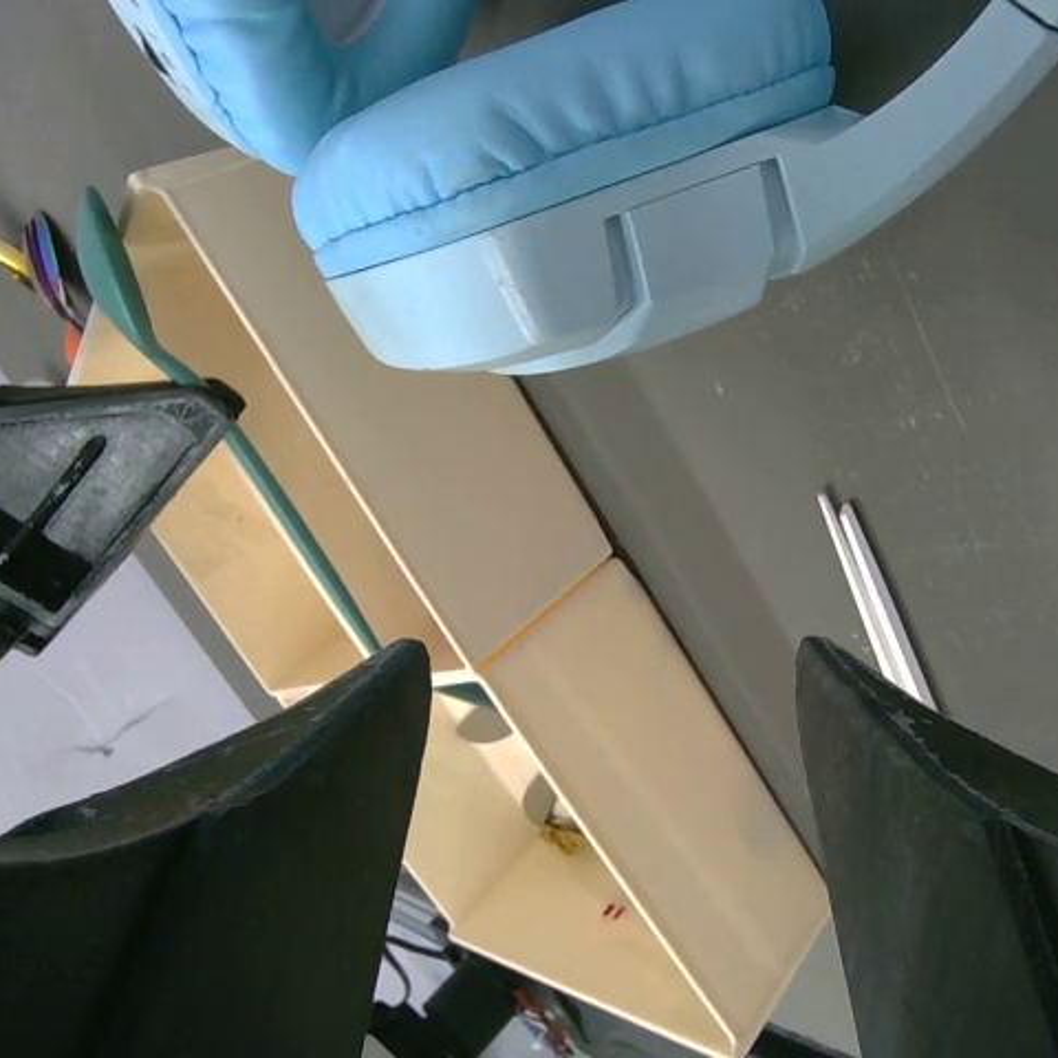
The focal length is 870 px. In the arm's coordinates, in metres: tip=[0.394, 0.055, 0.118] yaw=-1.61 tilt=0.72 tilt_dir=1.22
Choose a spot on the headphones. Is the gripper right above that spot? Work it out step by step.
Headphones: pixel (585, 192)
Where the gripper would land: (883, 420)
Offset right in the image: about -0.020 m
Offset up in the image: about 0.069 m
Image right, in the arm's axes = (cos(yaw), sin(yaw)) = (cos(-1.61), sin(-1.61)) = (-0.039, -0.999)
Image up, in the arm's axes = (-sin(yaw), cos(yaw)) = (0.999, -0.039)
Move = offset right * image right + offset up * image up = -0.020 * (-0.039, -0.999) + 0.069 * (0.999, -0.039) = (0.070, 0.017) m
Target = tip + move = (0.394, 0.055) + (0.070, 0.017) = (0.464, 0.072) m
Distance to move = sqrt(0.070^2 + 0.017^2) = 0.072 m
Lined up (within 0.02 m)? 0.072 >= 0.02, so no
